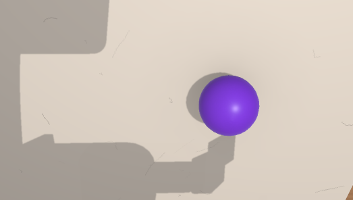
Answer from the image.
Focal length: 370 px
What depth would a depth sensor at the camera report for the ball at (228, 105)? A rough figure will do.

about 19 cm

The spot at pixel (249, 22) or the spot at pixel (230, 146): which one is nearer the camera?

the spot at pixel (249, 22)

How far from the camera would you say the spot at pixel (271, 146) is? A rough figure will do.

about 24 cm

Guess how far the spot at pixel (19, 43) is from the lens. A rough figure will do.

about 21 cm

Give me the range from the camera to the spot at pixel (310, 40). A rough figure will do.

about 20 cm

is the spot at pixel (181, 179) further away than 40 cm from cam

no

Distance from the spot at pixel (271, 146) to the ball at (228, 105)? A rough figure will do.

about 7 cm

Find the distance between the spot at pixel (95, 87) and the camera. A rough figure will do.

about 22 cm

